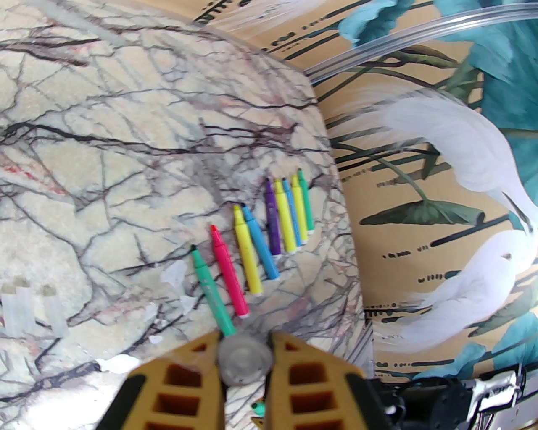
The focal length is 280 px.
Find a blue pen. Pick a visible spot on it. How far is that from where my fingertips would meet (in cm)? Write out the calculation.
Where the fingertips would meet: at (229, 335), depth ≈ 9.2 cm
Blue pen: at (257, 235), depth ≈ 37.7 cm
Ahead = object depth - fingertip depth = 37.7 - 9.2 = 28.5 cm
Right of the fingertips ≈ 2.2 cm
Down from the fingertips ≈ -0.7 cm
Distance = √(ahead² + right² + down²) = √(28.5² + 2.2² + (-0.7)²) = 28.6 cm
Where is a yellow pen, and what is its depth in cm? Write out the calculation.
Position in the image: (241, 229)
Edge pixels: (236, 205), (257, 295)
Size in pixels = √((257 - 236)² + (295 - 205)²) = 92 px
Physical size ≈ 12.2 cm
Depth = focal length · physical size / size in pixels = 280 · 12.2 / 92 = 37.1 cm
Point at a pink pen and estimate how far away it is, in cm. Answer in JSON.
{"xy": [221, 251], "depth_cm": 32.7}
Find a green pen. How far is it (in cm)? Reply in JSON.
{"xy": [217, 306], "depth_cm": 30.3}
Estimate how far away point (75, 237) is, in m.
0.21
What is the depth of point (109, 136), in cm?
25.8
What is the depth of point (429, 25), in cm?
46.1
